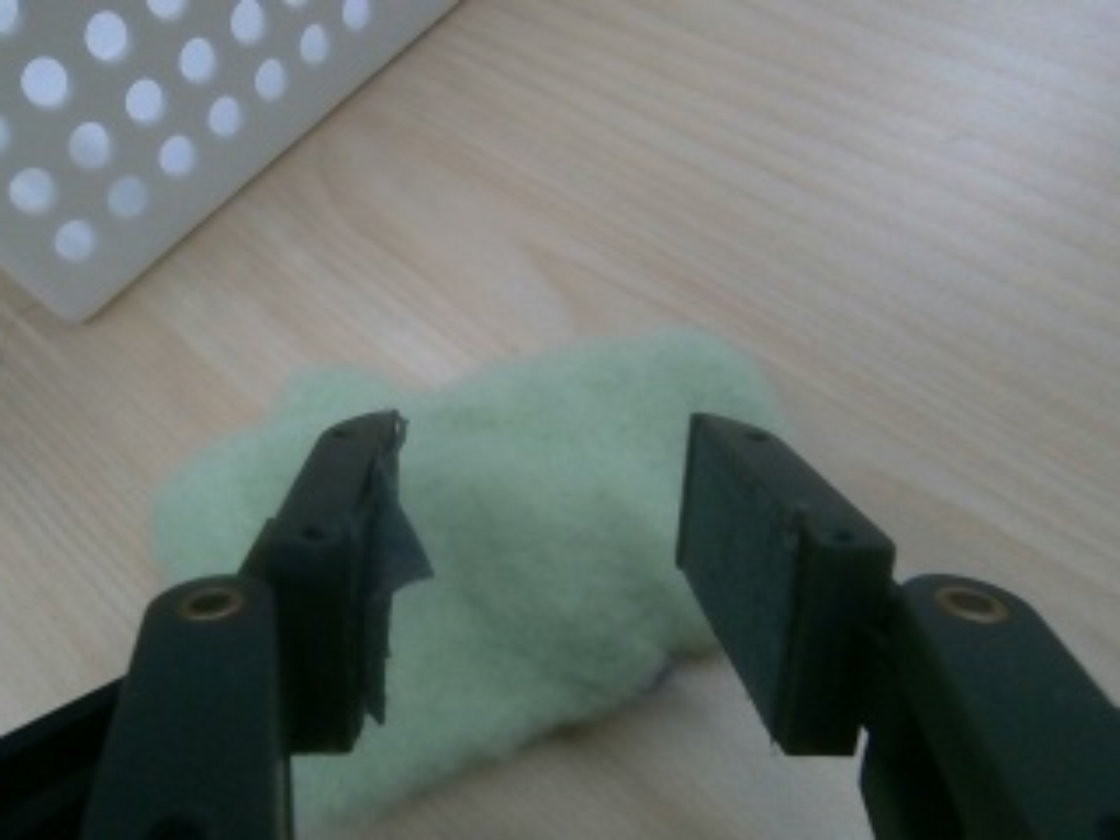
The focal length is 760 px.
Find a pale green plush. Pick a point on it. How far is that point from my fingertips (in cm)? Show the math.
Where the fingertips would meet: pixel (531, 464), depth ≈ 11.2 cm
Pale green plush: pixel (519, 561), depth ≈ 13.8 cm
Ahead = object depth - fingertip depth = 13.8 - 11.2 = 2.6 cm
Right of the fingertips ≈ 0.0 cm
Down from the fingertips ≈ 1.9 cm
Distance = sqrt(ahead^2 + right^2 + down^2) = sqrt(2.6^2 + 0.0^2 + 1.9^2) = 3.2 cm
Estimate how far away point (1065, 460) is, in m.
0.142
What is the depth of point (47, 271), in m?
0.166
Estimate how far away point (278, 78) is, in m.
0.183
